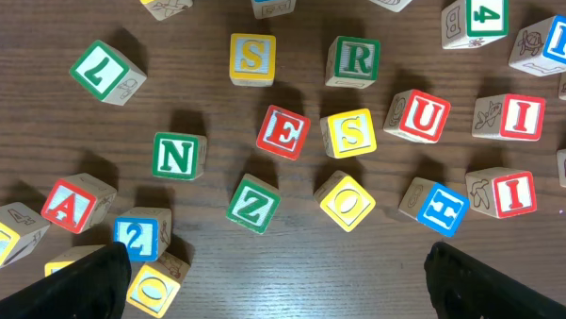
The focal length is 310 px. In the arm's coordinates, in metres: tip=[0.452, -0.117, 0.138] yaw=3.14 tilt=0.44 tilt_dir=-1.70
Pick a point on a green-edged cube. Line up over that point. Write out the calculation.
Green-edged cube: at (255, 202)
Going straight down, the gripper lands at: (263, 198)
Gap right in the picture ≈ -0.005 m
Gap up in the picture ≈ -0.003 m
Picture right, in the arm's axes = (cos(yaw), sin(yaw)) = (cos(3.14), sin(3.14)) = (-1.000, 0.002)
Picture up, in the arm's axes = (-sin(yaw), cos(yaw)) = (-0.002, -1.000)
Move = gap right × picture right + gap up × picture up = -0.005 × (-1.000, 0.002) + (-0.003) × (-0.002, -1.000) = (0.005, 0.003) m
Target = tip + move = (0.452, -0.117) + (0.005, 0.003) = (0.457, -0.114) m
Distance to move = √(0.005² + 0.003²) = 0.006 m
Lined up already (within 0.02 m)? 0.006 < 0.02, so yes
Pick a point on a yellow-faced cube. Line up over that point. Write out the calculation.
Yellow-faced cube: at (252, 47)
Going straight down, the gripper lands at: (263, 198)
Gap right in the picture ≈ -0.008 m
Gap up in the picture ≈ 0.101 m
Picture right, in the arm's axes = (cos(yaw), sin(yaw)) = (cos(3.14), sin(3.14)) = (-1.000, 0.002)
Picture up, in the arm's axes = (-sin(yaw), cos(yaw)) = (-0.002, -1.000)
Move = gap right × picture right + gap up × picture up = -0.008 × (-1.000, 0.002) + 0.101 × (-0.002, -1.000) = (0.008, -0.101) m
Target = tip + move = (0.452, -0.117) + (0.008, -0.101) = (0.460, -0.218) m
Distance to move = √(0.008² + (-0.101)²) = 0.101 m
Lined up already (within 0.02 m)? 0.101 ≥ 0.02, so no
